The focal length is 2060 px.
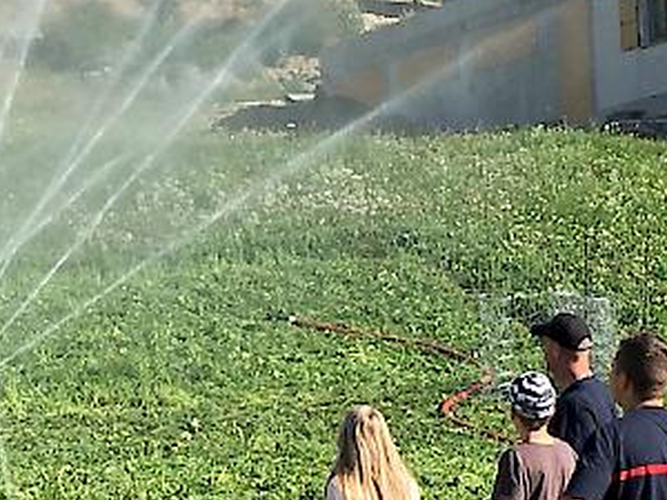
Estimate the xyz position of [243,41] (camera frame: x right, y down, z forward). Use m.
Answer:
(-3.15, -7.31, 71.94)

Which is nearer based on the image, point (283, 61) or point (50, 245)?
point (50, 245)

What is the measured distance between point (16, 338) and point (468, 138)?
1405 centimetres

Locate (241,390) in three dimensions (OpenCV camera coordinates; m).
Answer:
(-0.86, 1.31, 19.25)

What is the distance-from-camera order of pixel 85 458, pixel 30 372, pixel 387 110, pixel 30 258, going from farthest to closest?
pixel 387 110 → pixel 30 258 → pixel 30 372 → pixel 85 458

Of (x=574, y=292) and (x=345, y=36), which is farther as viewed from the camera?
(x=345, y=36)

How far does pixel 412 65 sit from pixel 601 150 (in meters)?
23.8

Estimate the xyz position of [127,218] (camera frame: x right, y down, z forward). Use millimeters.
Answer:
(-2991, -453, 29838)

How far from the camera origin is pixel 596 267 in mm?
24148

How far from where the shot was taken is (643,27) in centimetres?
4225

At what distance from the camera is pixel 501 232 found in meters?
26.4

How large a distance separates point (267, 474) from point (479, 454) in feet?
6.49

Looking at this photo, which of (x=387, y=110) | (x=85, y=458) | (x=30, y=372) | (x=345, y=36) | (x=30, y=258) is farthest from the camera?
(x=345, y=36)

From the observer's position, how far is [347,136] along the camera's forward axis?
1568 inches

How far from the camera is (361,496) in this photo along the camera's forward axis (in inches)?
325

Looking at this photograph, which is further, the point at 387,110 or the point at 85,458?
the point at 387,110

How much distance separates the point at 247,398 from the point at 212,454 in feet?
9.11

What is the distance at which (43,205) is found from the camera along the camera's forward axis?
31603mm

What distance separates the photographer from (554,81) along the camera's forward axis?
47.3m

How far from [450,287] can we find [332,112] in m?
29.3

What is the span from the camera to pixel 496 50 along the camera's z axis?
51.2m

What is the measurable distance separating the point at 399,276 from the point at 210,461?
8.93 metres

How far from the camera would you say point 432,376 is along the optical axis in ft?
64.9
